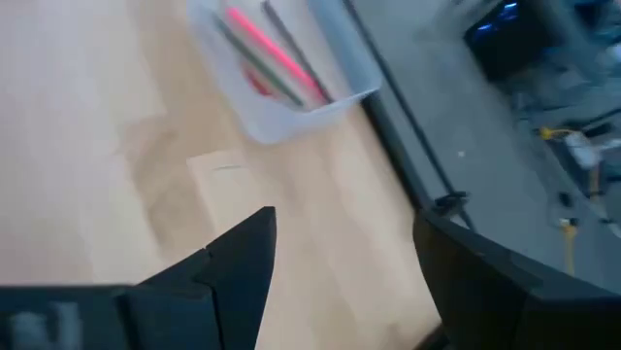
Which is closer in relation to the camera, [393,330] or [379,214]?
[393,330]

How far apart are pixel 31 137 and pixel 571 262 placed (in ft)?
9.704

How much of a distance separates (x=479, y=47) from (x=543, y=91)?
0.655 m

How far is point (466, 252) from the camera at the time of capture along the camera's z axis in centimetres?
7.6

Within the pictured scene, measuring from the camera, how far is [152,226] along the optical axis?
0.254m

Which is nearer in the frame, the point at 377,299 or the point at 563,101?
the point at 377,299

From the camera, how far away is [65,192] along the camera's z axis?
0.233 meters

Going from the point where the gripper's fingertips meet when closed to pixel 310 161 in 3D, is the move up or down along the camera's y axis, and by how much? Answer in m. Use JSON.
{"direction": "up", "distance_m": 0.031}

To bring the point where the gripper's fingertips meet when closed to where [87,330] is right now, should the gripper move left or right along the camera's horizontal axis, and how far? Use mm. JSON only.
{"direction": "left", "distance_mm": 35}

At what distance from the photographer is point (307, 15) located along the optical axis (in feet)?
1.445

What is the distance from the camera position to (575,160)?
268.3cm

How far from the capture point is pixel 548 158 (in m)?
2.627

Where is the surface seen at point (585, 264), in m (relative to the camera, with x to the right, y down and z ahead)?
(2.045, 0.678, 2.290)

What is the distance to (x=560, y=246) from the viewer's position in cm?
222.6

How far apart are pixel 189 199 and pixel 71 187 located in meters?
0.086

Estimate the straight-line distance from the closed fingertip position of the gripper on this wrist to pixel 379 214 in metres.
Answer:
0.280

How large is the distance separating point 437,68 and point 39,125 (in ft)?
7.868

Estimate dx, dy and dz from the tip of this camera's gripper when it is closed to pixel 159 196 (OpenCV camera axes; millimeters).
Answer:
(-137, 2, 155)

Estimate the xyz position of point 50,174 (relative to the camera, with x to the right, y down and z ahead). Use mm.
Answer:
(-193, 1, 233)

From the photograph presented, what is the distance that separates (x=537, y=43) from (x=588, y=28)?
304mm

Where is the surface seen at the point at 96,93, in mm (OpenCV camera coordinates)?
(-184, -68, 269)

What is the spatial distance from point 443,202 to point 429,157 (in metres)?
1.474

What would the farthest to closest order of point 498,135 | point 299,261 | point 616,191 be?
point 616,191, point 498,135, point 299,261

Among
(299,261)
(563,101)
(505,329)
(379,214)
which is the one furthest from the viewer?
(563,101)

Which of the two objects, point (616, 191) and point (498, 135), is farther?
point (616, 191)

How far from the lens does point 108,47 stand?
0.288m

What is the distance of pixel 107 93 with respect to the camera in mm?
273
